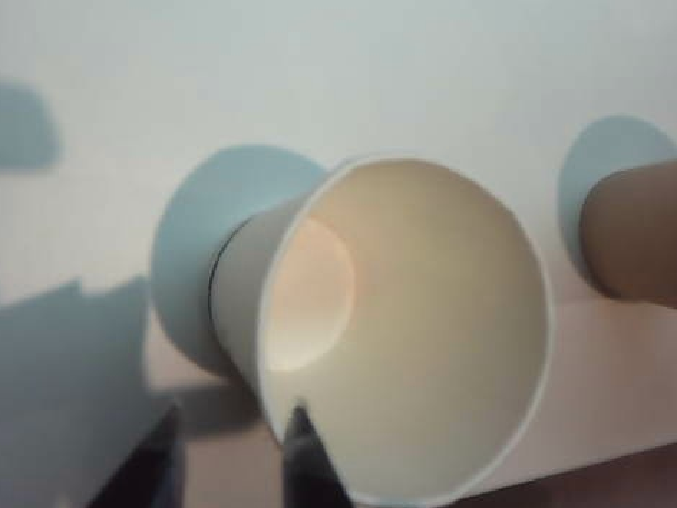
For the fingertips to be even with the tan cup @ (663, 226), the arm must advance 0.122 m.
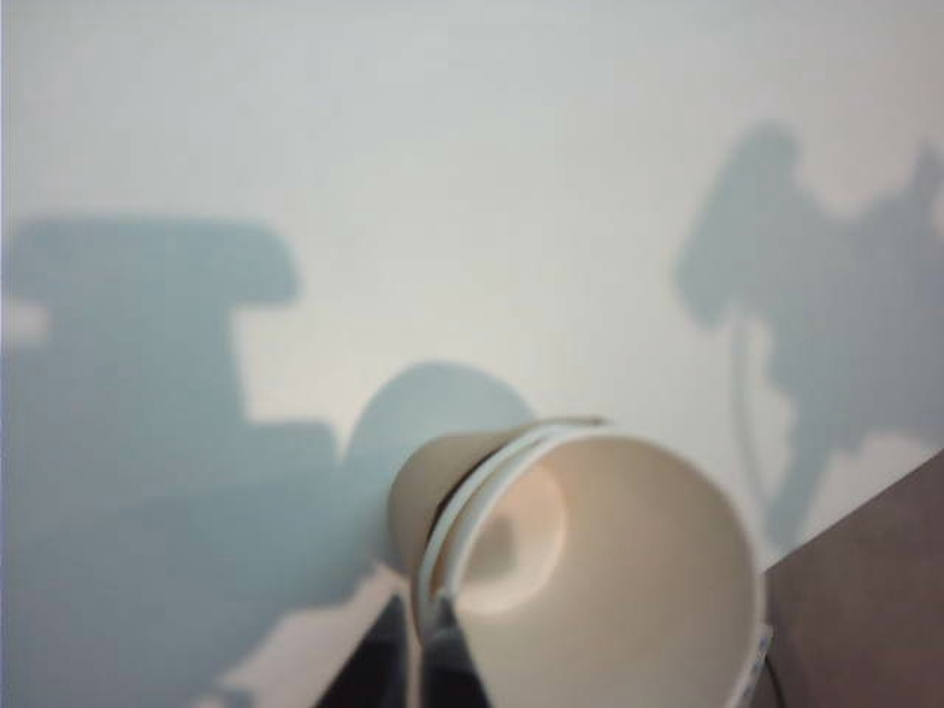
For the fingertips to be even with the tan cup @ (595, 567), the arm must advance 0.084 m.
